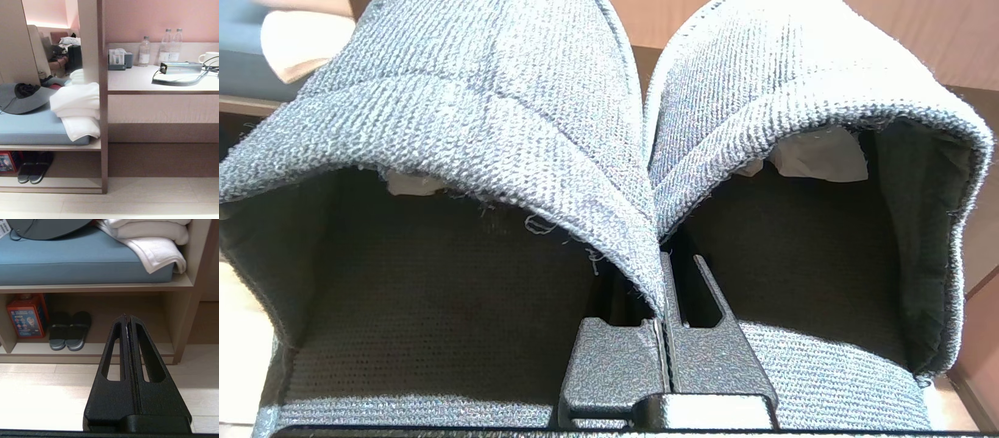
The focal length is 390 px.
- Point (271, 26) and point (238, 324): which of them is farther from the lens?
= point (238, 324)
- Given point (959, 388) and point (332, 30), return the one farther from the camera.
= point (959, 388)
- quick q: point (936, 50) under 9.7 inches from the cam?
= no
